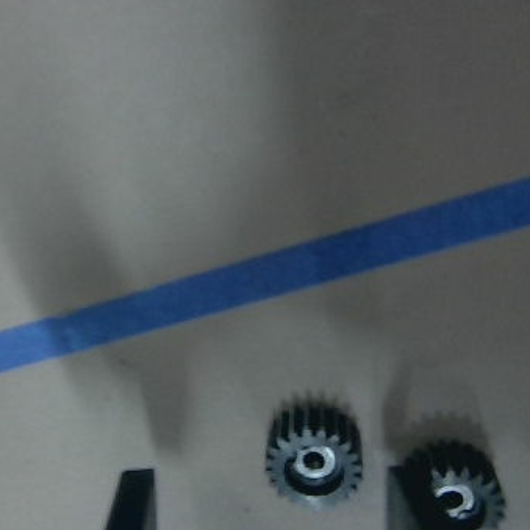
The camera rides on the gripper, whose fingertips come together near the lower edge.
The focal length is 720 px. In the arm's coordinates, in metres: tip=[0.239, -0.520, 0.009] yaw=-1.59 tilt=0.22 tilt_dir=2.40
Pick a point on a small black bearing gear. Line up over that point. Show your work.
Small black bearing gear: pixel (311, 463)
Where the gripper would land: (271, 492)
Gap right in the picture ≈ 0.010 m
Gap up in the picture ≈ 0.006 m
Picture right, in the arm's axes = (cos(yaw), sin(yaw)) = (cos(-1.59), sin(-1.59)) = (-0.019, -1.000)
Picture up, in the arm's axes = (-sin(yaw), cos(yaw)) = (1.000, -0.019)
Move = gap right * picture right + gap up * picture up = 0.010 * (-0.019, -1.000) + 0.006 * (1.000, -0.019) = (0.006, -0.010) m
Goal = tip + move = (0.239, -0.520) + (0.006, -0.010) = (0.245, -0.530) m
Distance to move = sqrt(0.006^2 + (-0.010)^2) = 0.012 m
Lined up before the move (within 0.02 m)? 0.012 < 0.02, so yes
